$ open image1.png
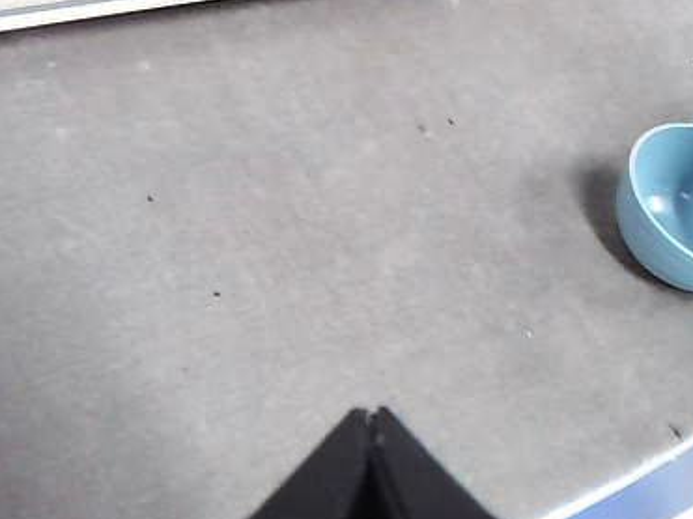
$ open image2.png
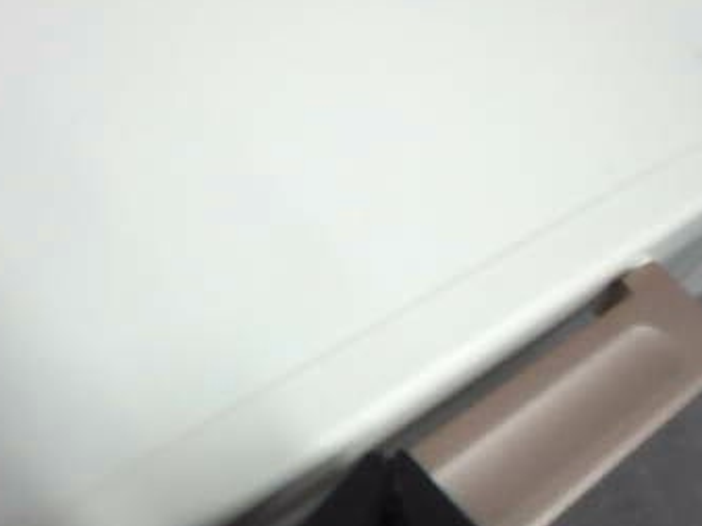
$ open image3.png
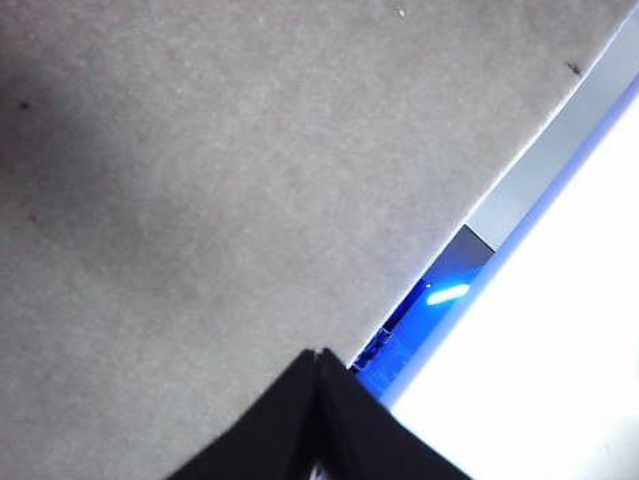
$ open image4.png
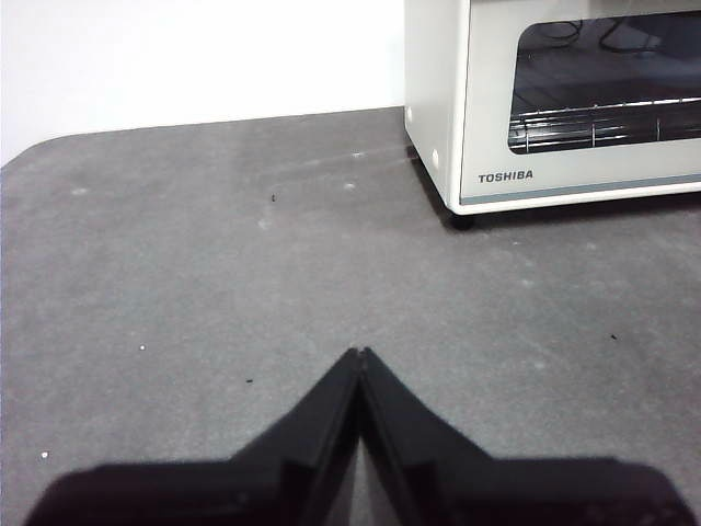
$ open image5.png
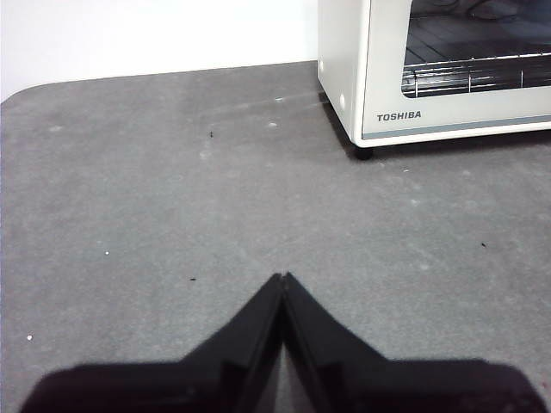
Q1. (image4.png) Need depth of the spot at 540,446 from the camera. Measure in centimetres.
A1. 23.8 cm

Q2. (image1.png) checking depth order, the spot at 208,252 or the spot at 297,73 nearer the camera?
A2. the spot at 208,252

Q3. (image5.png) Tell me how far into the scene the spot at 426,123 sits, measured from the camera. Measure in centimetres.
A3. 36.5 cm

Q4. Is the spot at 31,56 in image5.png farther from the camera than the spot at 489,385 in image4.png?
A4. yes

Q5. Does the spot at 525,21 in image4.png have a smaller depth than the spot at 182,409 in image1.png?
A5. yes

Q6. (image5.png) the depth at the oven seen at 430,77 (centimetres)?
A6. 34.2 cm

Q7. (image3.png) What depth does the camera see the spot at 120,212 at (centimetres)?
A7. 27.7 cm

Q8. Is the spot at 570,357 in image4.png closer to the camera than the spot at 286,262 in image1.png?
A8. yes

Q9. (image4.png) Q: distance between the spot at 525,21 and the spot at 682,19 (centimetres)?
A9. 10.2 cm

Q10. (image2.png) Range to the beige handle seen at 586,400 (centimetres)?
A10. 16.5 cm

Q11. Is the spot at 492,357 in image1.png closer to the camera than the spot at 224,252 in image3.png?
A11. no

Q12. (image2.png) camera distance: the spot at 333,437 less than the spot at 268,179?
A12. yes

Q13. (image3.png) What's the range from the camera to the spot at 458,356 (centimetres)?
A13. 30.6 cm

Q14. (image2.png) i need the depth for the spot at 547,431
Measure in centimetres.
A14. 16.0 cm

